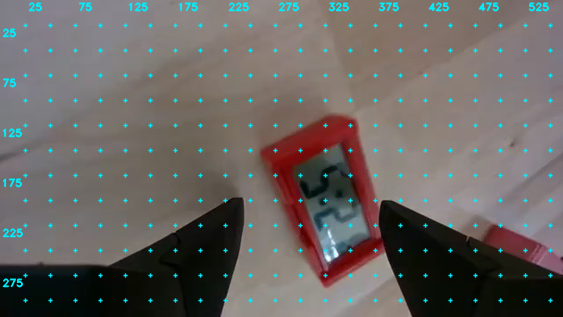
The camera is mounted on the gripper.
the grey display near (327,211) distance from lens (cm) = 11.4
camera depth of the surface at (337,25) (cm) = 11.0
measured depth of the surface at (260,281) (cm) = 12.7
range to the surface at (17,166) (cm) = 8.6
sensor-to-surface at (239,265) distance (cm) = 12.1
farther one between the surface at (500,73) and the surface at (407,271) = surface at (500,73)
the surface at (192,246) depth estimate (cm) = 6.7
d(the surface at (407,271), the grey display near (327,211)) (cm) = 3.7
